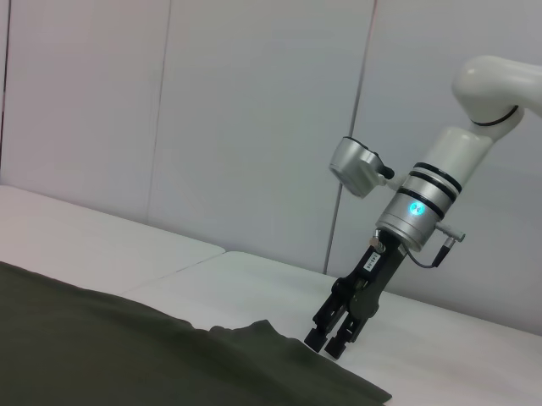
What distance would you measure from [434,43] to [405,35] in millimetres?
45

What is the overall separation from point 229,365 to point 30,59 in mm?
862

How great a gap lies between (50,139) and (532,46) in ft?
2.96

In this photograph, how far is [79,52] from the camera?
3.378ft

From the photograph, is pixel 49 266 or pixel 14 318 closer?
pixel 14 318

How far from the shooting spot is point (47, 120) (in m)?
1.08

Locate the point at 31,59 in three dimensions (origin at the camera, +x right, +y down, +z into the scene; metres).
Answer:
(-0.481, -0.303, 1.074)

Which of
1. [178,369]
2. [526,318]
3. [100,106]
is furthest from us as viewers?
[100,106]

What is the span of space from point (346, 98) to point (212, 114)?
0.820 ft

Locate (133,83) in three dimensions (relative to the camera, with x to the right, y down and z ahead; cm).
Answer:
(-25.3, -23.7, 99.4)

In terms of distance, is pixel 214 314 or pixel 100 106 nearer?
pixel 214 314

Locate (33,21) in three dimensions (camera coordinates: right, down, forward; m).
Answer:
(-0.471, -0.377, 1.060)

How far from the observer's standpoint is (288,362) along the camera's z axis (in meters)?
0.53

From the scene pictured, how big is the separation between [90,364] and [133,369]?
40 mm

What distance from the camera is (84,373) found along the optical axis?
18.62 inches

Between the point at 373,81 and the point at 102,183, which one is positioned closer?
the point at 373,81

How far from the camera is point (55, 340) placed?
0.52m

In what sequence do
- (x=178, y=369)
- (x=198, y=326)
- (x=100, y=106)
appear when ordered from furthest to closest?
1. (x=100, y=106)
2. (x=198, y=326)
3. (x=178, y=369)

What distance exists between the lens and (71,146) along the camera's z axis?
1071mm

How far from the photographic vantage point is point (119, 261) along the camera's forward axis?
31.28 inches

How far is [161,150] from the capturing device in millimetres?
993

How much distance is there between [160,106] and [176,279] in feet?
1.25

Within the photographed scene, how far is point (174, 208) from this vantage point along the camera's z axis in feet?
3.28
